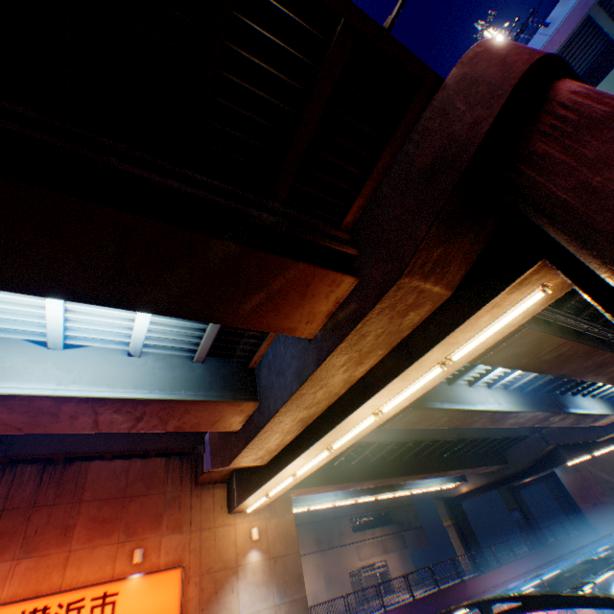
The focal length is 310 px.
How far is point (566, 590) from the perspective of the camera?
1217 cm

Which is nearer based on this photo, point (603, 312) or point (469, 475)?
point (603, 312)

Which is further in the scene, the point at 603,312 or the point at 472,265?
the point at 472,265

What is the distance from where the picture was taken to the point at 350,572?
37.8m

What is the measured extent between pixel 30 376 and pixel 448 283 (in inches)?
372

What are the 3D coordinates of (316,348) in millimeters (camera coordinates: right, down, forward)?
(216, 989, 7273)

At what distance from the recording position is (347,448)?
68.5 feet

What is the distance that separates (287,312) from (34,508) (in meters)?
12.6

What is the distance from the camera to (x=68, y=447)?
12773 mm

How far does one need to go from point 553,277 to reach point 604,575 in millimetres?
17153

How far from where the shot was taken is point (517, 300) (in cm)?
558

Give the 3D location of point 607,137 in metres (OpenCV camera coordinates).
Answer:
(3.55, -2.00, 3.62)

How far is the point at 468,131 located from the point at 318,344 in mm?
4905

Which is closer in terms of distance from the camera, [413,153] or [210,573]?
[413,153]

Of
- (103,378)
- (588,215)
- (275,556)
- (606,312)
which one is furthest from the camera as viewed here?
(275,556)

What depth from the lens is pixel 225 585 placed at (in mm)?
12188

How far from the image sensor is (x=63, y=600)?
992 cm

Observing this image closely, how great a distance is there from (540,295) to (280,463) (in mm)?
9175

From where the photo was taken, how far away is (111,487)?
12.5 m

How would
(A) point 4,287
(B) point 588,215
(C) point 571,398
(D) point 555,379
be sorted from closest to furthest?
(B) point 588,215
(A) point 4,287
(D) point 555,379
(C) point 571,398

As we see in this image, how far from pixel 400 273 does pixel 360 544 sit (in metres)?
47.8

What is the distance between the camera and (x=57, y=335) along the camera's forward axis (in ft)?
24.4

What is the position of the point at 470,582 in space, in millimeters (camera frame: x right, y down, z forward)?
(11605, 19569, 21781)
